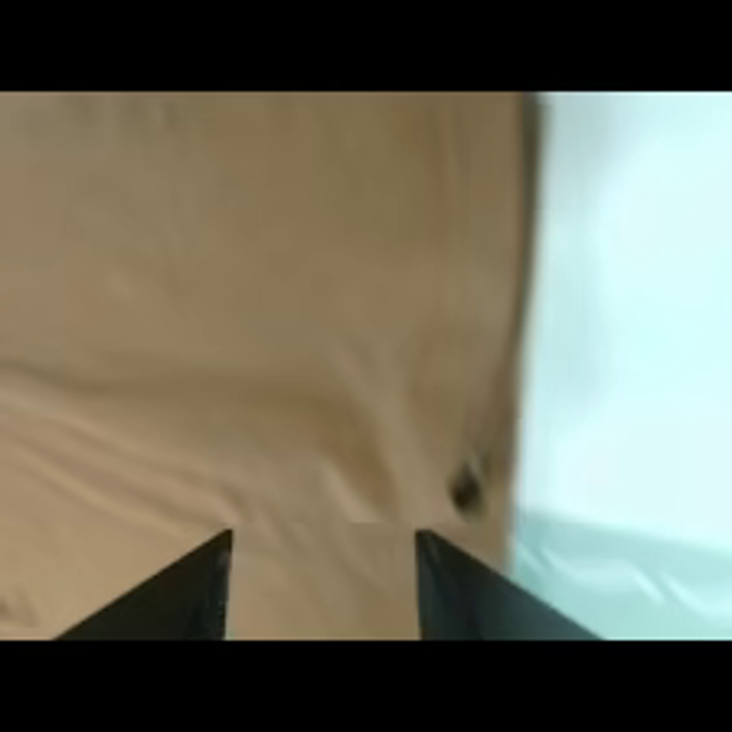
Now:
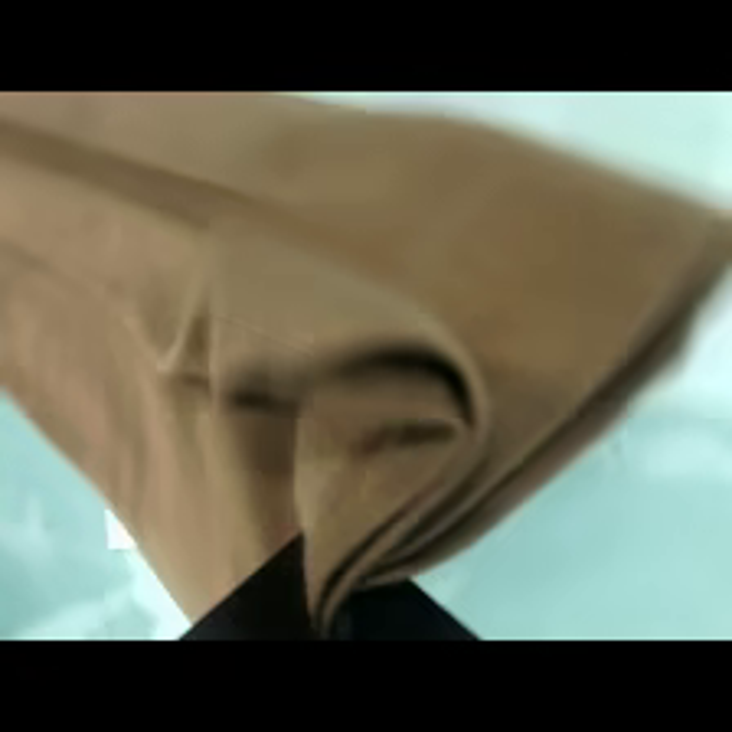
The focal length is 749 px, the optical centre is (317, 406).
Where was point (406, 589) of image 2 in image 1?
on the gripper
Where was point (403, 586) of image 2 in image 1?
on the gripper
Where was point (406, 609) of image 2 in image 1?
on the gripper
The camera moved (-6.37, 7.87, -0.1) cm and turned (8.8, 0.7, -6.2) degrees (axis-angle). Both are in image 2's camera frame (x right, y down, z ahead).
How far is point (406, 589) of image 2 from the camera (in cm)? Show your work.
Same point in image 1: it moves with the camera, so can't triangulate
Depth by eye ≈ 15.3 cm
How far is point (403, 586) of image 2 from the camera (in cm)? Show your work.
Same point in image 1: it moves with the camera, so can't triangulate
Depth by eye ≈ 15.4 cm
